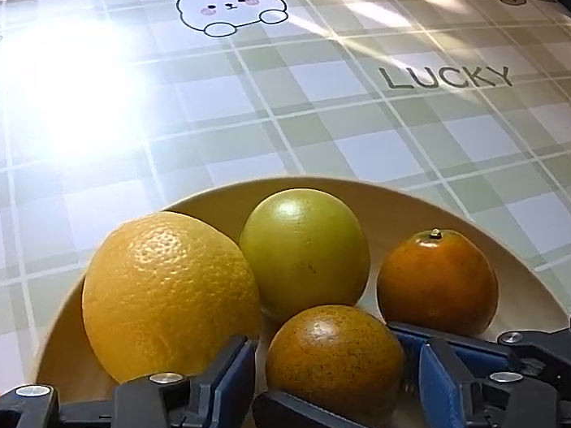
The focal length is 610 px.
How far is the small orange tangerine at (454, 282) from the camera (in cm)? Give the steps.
Real size ≈ 4.2 cm
Opposite edges: (380, 268), (498, 291)
Size in pixels = √((498 - 380)² + (291 - 268)²) = 120 px
Depth = focal length × real size / size in pixels = 610 × 4.2 / 120 = 21.4 cm
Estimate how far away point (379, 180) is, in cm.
28.1
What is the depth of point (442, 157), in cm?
30.0
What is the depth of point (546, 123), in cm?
34.0
